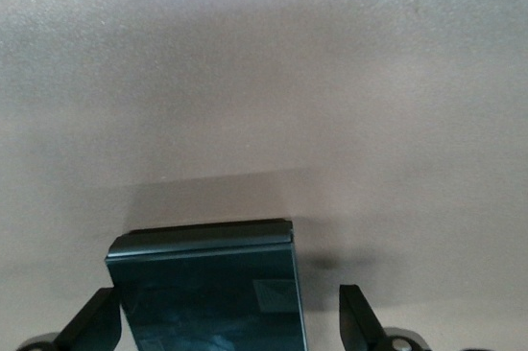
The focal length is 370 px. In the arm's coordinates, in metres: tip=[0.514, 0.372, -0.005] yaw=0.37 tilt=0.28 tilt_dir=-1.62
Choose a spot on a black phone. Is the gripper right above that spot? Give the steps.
Black phone: at (209, 310)
Where the gripper would land: (230, 292)
Error right in the picture ≈ -0.005 m
Error up in the picture ≈ 0.010 m, ignoring height (the point only appears below the landing spot because of the viewpoint)
Picture right, in the arm's axes = (cos(yaw), sin(yaw)) = (cos(0.37), sin(0.37)) = (0.932, 0.362)
Picture up, in the arm's axes = (-sin(yaw), cos(yaw)) = (-0.362, 0.932)
Move = error right * picture right + error up * picture up = -0.005 * (0.932, 0.362) + 0.010 * (-0.362, 0.932) = (-0.008, 0.008) m
Target = tip + move = (0.514, 0.372) + (-0.008, 0.008) = (0.506, 0.380) m
Length of the move = sqrt((-0.008)^2 + 0.008^2) = 0.011 m
Lined up (within 0.02 m)? 0.011 < 0.02, so yes
